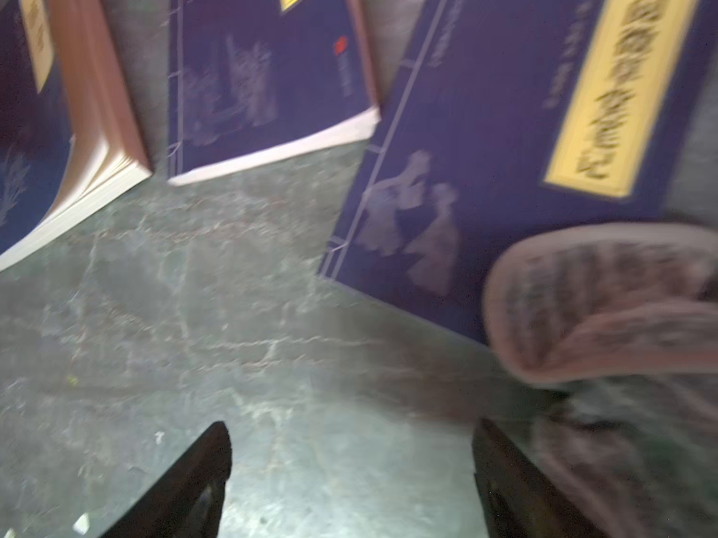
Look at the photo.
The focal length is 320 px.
Which gripper side, right or left, should face away from the book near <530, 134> for a sideways push, as the camera sees it?
Answer:
left
If the gripper sweeps from the far right of the camera view to the far left, does it pass the book after or before passing its current position?
Answer:
before
Which half of the photo would a careless crop have to discard to lose the cover near <15, 122>, right or left?
Answer:
left
